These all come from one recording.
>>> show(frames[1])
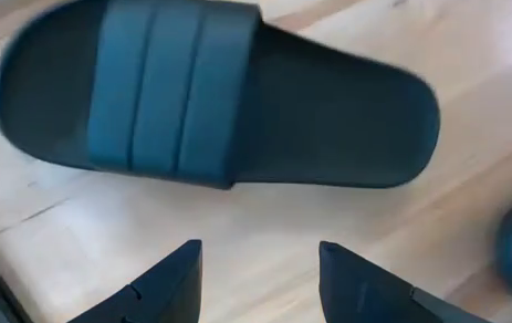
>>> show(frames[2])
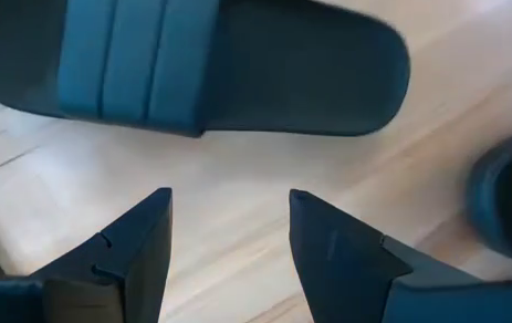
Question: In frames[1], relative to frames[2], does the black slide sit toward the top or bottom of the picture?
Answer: bottom

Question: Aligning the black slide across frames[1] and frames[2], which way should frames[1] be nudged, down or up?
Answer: up

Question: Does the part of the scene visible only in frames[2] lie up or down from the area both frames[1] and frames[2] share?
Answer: down

